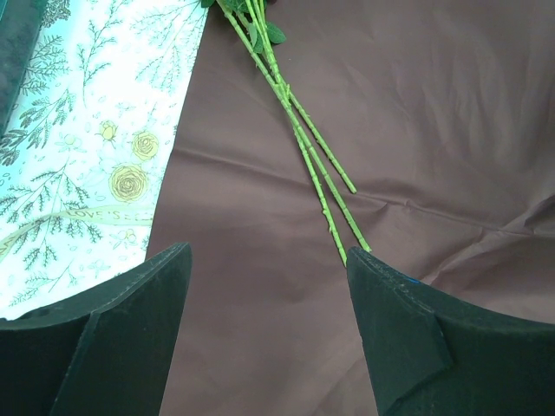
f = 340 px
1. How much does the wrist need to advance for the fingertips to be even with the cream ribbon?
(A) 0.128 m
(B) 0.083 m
A
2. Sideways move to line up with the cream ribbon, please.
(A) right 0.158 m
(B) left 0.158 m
B
